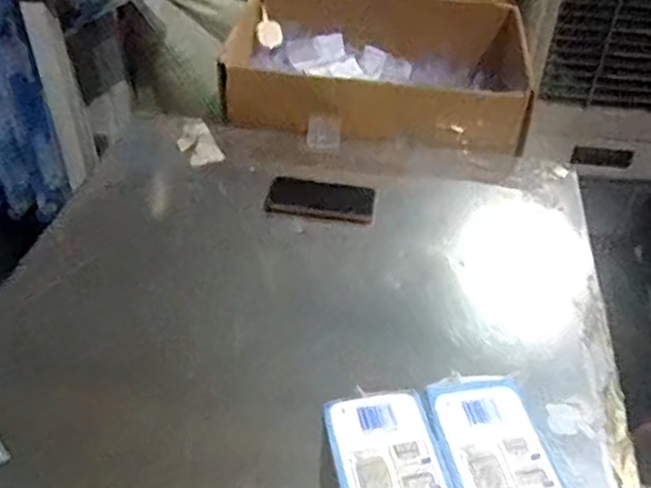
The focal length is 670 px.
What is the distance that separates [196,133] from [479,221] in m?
0.504

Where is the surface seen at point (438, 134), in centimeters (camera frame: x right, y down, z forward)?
(19.3, -18.7, 114.4)

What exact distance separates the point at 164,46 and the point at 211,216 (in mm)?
799

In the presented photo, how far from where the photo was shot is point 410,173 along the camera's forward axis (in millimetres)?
1099

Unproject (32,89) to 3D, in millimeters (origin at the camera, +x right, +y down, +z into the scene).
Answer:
(-669, -352, 1528)

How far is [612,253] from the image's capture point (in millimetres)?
2036

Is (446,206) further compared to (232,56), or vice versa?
(232,56)

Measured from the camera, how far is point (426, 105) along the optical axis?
45.43 inches

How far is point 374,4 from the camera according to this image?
4.608 feet

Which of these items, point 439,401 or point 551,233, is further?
point 551,233

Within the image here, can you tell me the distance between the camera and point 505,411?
1.871 ft

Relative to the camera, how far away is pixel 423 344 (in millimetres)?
842

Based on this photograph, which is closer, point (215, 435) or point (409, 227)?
point (215, 435)

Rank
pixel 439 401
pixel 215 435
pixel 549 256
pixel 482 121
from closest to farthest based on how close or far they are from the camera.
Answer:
pixel 439 401 < pixel 215 435 < pixel 549 256 < pixel 482 121

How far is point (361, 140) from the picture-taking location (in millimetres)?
1146

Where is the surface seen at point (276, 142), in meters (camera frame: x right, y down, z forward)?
(-0.083, -0.174, 1.146)

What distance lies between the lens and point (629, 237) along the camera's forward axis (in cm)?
201.2

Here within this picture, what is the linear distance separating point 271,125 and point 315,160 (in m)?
0.109

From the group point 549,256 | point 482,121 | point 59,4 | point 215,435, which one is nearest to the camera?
point 215,435

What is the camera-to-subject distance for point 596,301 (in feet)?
2.913

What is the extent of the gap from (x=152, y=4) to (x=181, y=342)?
3.422 ft

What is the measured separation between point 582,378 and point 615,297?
4.380 ft

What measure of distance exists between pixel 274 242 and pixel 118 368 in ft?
0.905
